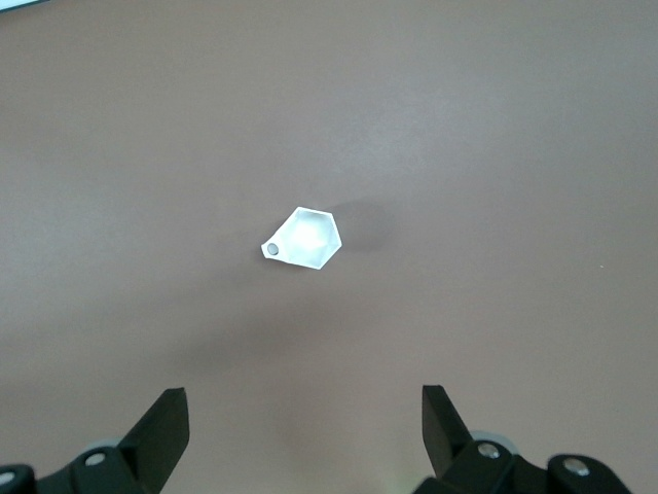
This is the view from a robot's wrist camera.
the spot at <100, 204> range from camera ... 0.631 meters
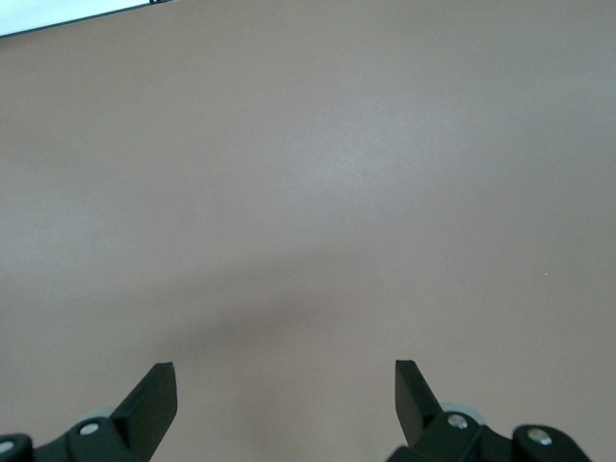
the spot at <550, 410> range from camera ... 0.654 meters
